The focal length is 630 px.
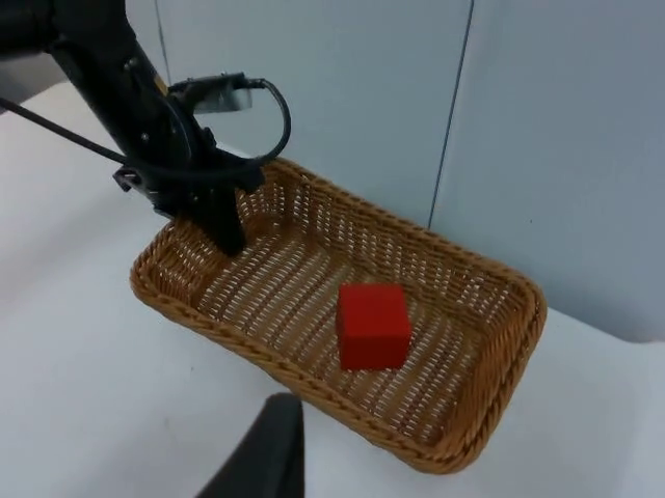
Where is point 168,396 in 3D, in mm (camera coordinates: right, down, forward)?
(-155, 124, 606)

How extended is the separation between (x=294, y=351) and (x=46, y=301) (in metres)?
0.279

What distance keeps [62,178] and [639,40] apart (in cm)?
67.0

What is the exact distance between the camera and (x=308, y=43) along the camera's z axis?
2.291 feet

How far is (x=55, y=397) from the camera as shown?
1.975 ft

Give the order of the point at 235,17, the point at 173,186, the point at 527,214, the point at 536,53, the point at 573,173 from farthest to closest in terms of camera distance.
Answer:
the point at 235,17 > the point at 527,214 > the point at 573,173 > the point at 536,53 > the point at 173,186

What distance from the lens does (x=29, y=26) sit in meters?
0.400

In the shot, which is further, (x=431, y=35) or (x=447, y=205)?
(x=447, y=205)

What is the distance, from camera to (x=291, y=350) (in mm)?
622

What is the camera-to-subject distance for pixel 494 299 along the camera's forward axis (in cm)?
61.2

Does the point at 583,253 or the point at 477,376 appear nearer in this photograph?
the point at 477,376

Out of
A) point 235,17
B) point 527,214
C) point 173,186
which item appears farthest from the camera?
point 235,17

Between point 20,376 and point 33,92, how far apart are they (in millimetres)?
654

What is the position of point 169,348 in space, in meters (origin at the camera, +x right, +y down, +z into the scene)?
(-0.164, 0.082, 0.644)

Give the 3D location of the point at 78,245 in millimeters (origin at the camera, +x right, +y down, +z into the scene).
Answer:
(-293, -25, 740)

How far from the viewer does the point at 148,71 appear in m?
0.461

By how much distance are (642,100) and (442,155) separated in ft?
0.688

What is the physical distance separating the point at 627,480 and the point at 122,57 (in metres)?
0.539

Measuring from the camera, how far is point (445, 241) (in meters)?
0.621

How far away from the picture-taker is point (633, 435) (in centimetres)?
59.5

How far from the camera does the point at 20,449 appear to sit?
0.565 meters

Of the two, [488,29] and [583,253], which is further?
[583,253]

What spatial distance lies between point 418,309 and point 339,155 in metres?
0.234
